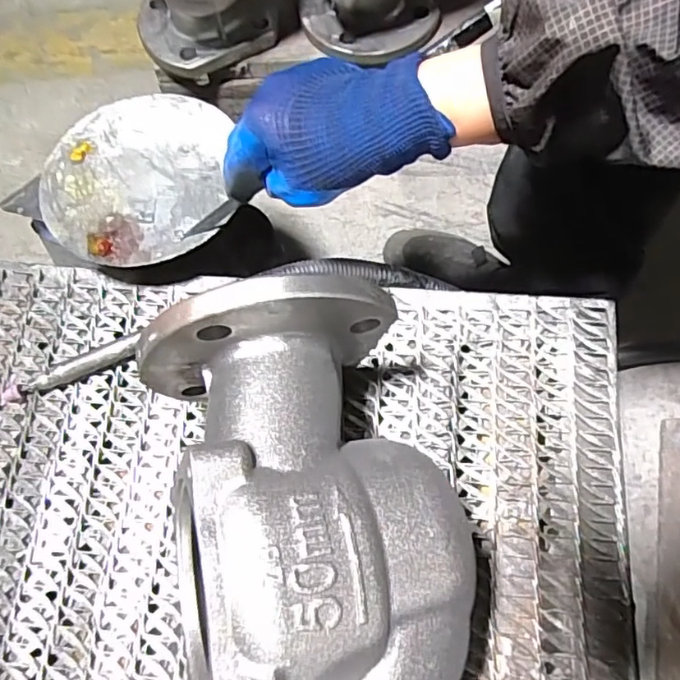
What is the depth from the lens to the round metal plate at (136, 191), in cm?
46.5
